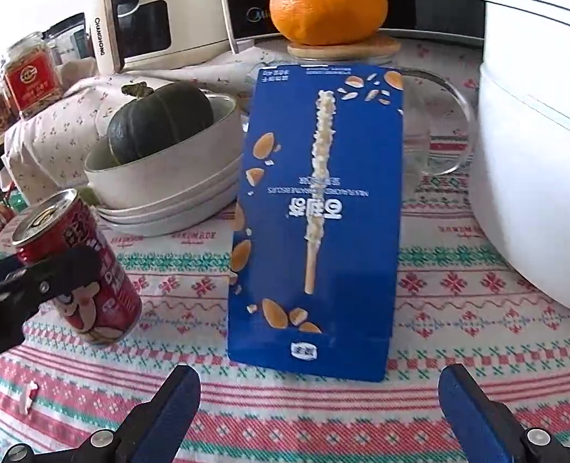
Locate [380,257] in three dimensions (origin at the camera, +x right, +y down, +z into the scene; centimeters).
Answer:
(4.6, 1.2, 15.9)

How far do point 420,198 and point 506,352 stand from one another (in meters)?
0.143

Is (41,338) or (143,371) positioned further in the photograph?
(41,338)

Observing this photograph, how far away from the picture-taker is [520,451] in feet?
0.170

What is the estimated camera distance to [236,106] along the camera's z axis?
0.881ft

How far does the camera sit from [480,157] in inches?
7.62

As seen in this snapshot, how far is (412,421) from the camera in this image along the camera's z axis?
134 mm

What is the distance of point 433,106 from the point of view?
318 mm

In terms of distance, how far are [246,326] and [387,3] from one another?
22.7 cm

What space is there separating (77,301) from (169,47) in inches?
14.48

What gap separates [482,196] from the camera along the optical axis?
0.652ft

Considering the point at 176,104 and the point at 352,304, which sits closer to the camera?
the point at 352,304

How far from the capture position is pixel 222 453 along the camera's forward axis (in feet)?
0.451

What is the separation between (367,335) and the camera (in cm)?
15.3

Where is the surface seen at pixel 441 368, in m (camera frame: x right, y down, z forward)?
(0.082, 0.070, 0.152)

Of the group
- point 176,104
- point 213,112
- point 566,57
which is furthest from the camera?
point 213,112

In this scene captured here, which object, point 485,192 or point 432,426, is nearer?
point 432,426

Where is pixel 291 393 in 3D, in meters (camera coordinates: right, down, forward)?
(0.002, 0.082, 0.157)

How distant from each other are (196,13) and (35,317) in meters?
0.391

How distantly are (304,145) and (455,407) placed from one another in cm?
14.4

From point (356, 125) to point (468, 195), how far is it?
4.62 inches

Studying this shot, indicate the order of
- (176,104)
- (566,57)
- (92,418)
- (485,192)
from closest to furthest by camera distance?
(566,57), (92,418), (485,192), (176,104)

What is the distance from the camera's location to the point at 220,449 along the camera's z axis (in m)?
0.139
